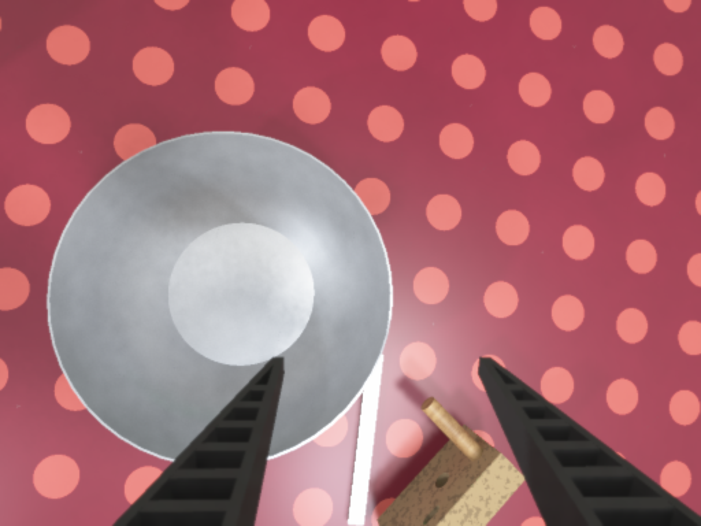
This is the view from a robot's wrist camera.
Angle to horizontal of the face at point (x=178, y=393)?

52°

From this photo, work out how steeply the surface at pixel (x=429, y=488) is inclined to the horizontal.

90°

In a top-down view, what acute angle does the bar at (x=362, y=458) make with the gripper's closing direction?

83°

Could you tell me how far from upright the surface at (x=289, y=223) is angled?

50°

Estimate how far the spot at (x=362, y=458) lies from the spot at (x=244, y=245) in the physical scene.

16.9 centimetres

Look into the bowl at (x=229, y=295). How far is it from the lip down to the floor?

7.0 centimetres

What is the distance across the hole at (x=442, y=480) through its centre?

1.2 centimetres

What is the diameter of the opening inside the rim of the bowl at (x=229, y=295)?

17.6 centimetres

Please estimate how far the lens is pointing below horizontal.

81°

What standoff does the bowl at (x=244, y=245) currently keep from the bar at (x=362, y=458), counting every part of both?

3.1 centimetres

